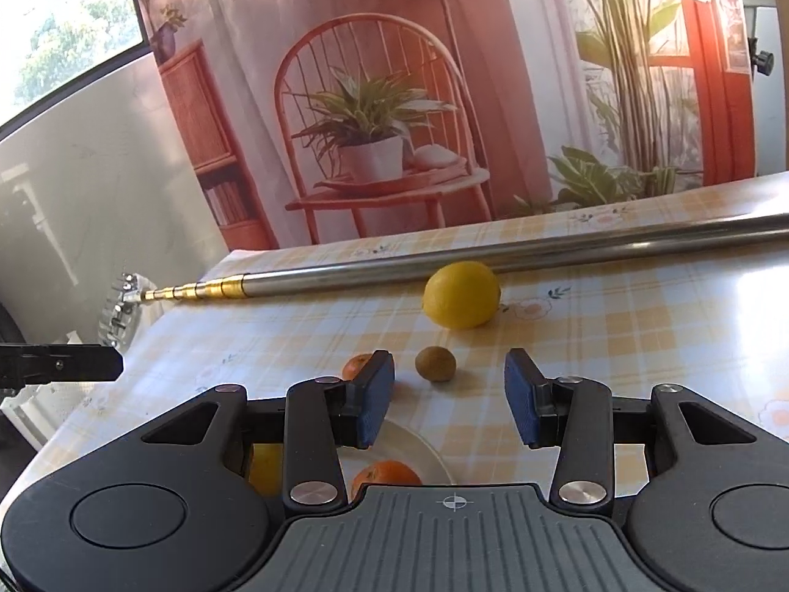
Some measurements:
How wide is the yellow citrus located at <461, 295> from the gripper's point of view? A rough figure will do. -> around 6 cm
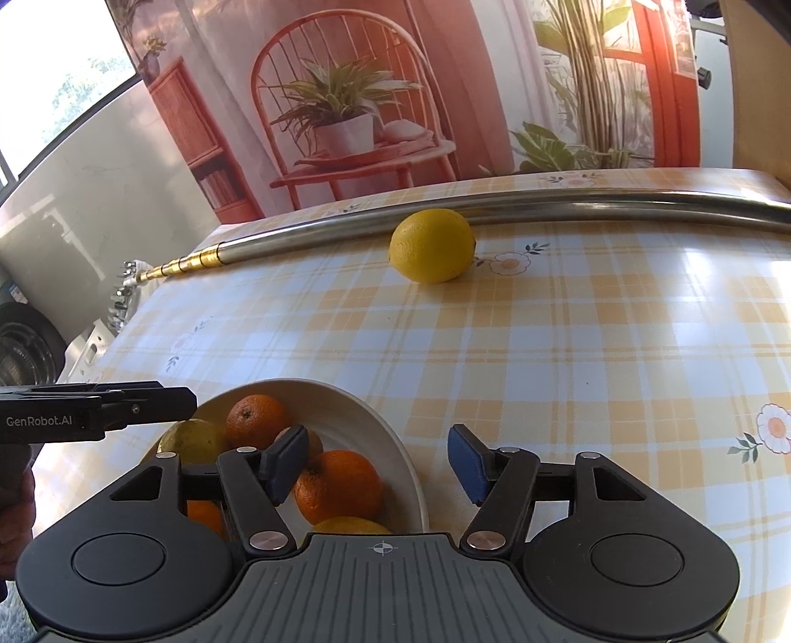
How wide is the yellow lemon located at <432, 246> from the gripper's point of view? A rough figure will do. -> around 6 cm
